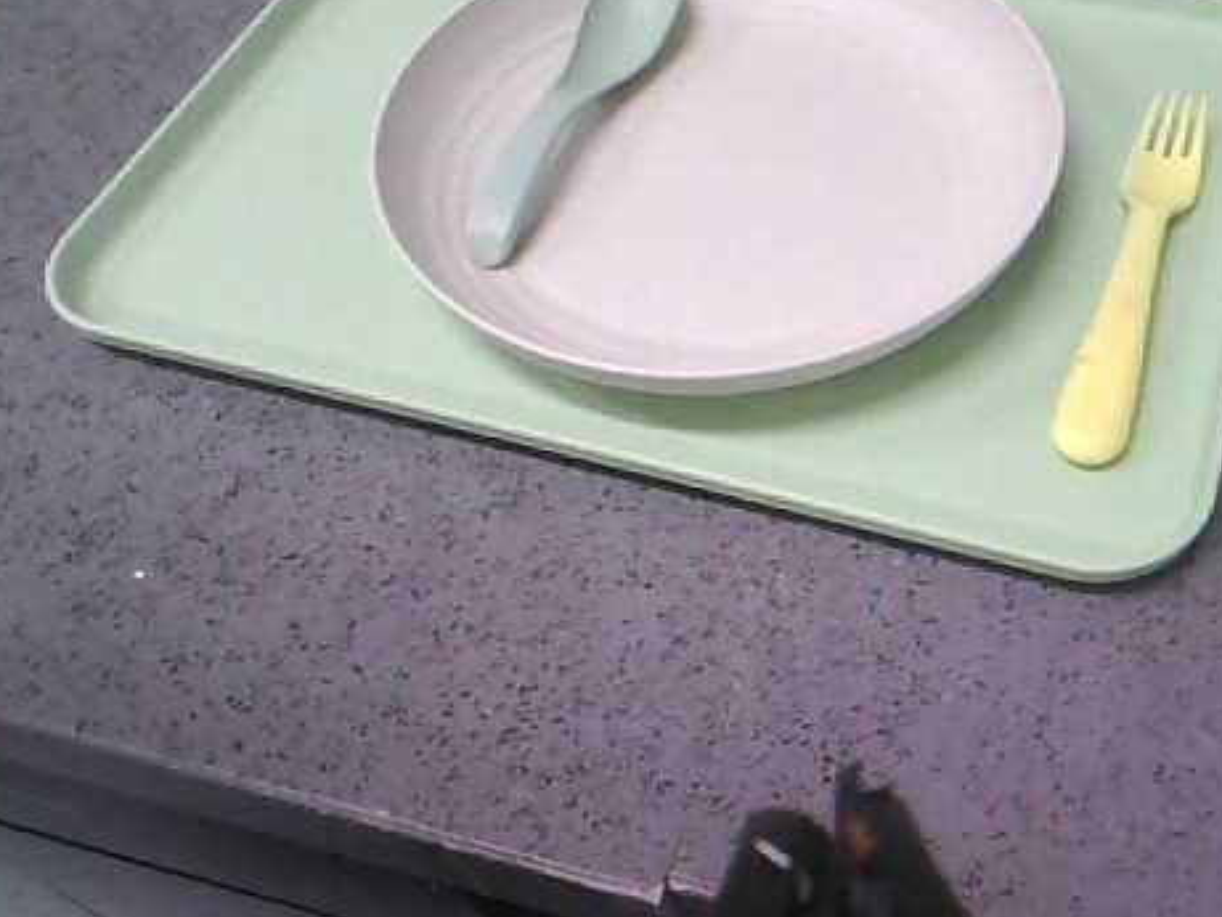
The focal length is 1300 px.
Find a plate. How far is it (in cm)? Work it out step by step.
Position in the image: (833, 160)
Endpoints: (375, 166), (1058, 166)
Span in the image = 1058 − 375 = 683 px
True span ≈ 22.0 cm
Depth = focal length × true span ÷ span in the image = 1300 × 22.0 ÷ 683 = 41.9 cm
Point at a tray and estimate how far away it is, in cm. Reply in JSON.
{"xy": [234, 253], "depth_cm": 44.5}
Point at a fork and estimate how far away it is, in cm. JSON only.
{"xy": [1165, 168], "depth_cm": 44.5}
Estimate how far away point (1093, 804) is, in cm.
32.8
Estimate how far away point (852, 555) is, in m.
0.372
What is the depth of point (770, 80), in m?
0.477
